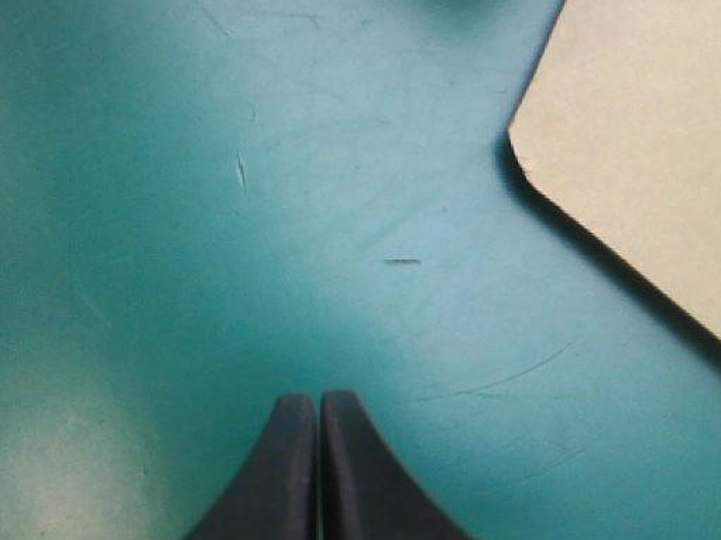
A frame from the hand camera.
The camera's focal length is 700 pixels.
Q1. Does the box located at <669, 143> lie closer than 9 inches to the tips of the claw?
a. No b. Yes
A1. b

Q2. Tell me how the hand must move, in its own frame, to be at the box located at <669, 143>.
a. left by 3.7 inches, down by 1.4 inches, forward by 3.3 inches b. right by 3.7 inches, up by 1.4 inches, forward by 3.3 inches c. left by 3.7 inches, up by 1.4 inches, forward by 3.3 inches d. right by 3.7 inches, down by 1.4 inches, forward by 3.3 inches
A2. b

